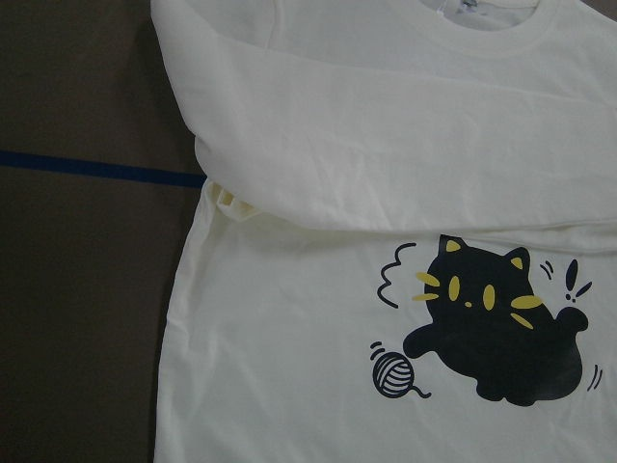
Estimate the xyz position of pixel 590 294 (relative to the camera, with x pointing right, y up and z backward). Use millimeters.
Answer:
(235, -51, -374)

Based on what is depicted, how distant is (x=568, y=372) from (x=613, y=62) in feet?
1.025

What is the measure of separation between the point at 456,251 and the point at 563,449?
0.170 meters

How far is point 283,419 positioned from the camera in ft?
0.976

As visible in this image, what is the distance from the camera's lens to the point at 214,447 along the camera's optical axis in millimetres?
284

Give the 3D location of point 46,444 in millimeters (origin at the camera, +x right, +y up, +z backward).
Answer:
(-152, -122, -258)

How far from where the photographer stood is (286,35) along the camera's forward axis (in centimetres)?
35.7

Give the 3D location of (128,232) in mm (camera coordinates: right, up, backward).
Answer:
(-118, 1, -295)

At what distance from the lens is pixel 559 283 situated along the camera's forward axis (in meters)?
0.369

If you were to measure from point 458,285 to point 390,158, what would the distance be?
11.2cm

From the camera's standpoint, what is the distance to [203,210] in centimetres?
30.9

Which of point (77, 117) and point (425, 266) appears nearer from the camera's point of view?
point (77, 117)

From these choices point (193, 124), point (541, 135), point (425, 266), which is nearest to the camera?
point (193, 124)

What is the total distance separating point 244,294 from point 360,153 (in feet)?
0.462

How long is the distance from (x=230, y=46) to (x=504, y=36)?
0.256 meters

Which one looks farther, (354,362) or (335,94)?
(335,94)

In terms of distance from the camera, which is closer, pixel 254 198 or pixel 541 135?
pixel 254 198

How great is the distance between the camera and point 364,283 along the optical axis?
32.6 centimetres

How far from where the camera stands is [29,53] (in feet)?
1.001

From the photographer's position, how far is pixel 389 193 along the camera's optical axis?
34.8cm

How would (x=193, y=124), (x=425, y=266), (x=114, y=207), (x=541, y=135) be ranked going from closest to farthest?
(x=114, y=207), (x=193, y=124), (x=425, y=266), (x=541, y=135)

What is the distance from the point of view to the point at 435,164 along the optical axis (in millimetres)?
365

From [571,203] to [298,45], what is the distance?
0.268 meters
